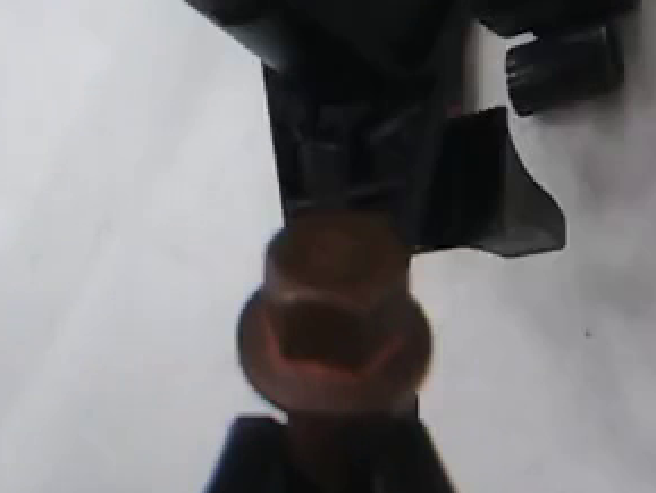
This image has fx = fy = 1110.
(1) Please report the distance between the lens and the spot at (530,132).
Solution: 0.327m.
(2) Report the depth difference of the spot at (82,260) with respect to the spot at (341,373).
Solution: 0.325m.
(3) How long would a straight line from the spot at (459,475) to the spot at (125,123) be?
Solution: 0.185m.
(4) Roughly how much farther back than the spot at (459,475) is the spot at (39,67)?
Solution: 0.122m.
